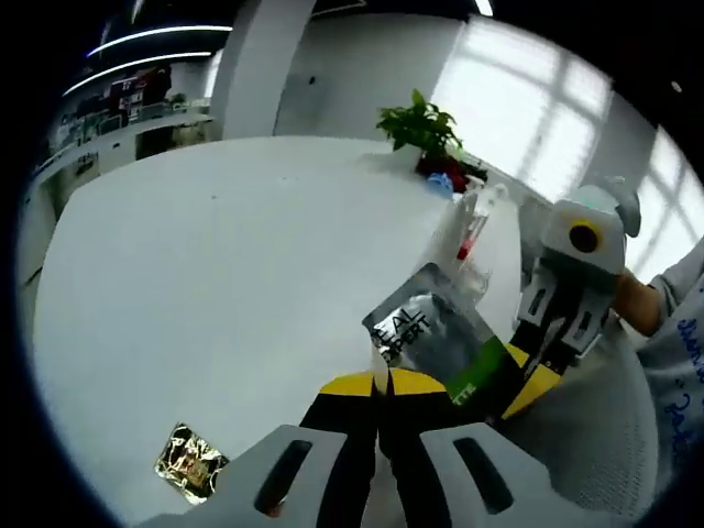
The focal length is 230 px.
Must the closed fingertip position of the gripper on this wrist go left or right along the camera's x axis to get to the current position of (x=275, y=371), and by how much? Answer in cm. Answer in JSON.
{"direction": "left", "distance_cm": 8.9}

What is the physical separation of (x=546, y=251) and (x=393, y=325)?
139mm

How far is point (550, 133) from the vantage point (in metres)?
1.43

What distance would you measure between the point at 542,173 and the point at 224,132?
321.0 cm

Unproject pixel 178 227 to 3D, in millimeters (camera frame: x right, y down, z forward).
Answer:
(-324, -73, 280)

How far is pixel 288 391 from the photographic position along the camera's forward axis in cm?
17.9

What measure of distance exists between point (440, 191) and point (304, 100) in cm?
264.8

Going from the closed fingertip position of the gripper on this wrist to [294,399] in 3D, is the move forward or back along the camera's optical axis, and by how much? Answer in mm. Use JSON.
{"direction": "forward", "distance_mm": 50}

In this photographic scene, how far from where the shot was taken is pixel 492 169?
1743 mm

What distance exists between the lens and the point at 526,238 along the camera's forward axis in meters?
1.26

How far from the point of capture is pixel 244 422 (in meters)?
0.14

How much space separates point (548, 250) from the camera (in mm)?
150

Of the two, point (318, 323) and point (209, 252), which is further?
point (209, 252)

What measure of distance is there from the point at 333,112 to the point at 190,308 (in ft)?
9.28

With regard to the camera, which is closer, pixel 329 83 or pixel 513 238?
pixel 513 238

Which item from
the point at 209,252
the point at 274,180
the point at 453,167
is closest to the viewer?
the point at 209,252

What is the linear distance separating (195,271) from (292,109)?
10.405 ft

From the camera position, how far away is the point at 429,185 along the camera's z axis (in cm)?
82.9

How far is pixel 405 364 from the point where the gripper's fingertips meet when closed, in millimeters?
21

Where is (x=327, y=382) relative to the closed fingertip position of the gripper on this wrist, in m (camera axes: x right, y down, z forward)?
(-0.041, 0.053, 0.073)

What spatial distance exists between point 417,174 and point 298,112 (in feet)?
8.01

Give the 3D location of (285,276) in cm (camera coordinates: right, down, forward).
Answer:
(-11.3, 0.7, 28.3)

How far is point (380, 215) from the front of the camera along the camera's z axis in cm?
50.7

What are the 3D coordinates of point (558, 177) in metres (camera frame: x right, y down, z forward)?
(1.756, -0.896, 1.579)

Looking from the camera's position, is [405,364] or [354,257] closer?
[405,364]

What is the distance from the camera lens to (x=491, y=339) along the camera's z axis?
133mm

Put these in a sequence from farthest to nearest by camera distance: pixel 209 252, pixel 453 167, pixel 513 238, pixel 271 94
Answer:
pixel 271 94 > pixel 453 167 > pixel 513 238 > pixel 209 252
